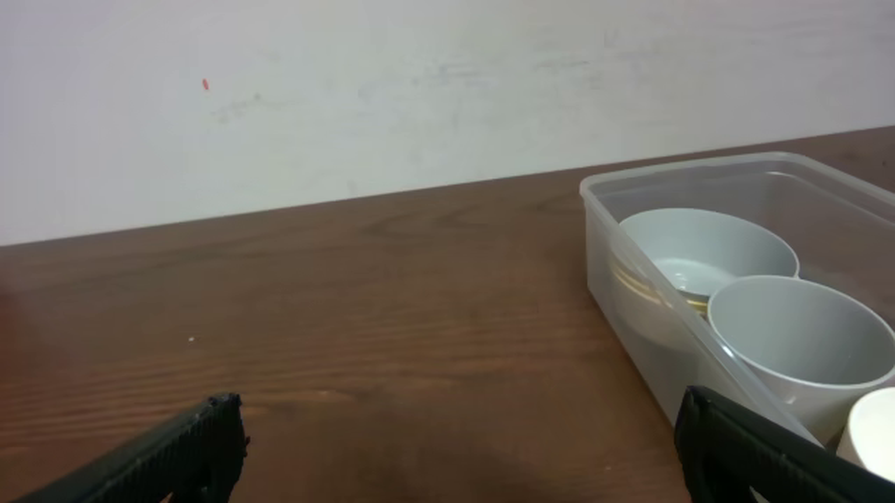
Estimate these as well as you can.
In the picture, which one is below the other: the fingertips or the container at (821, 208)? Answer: the fingertips
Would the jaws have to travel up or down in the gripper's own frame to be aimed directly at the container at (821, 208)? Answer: down
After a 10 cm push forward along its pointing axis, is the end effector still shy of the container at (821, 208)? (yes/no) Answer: yes
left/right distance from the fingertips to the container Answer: 26.8 cm to the right
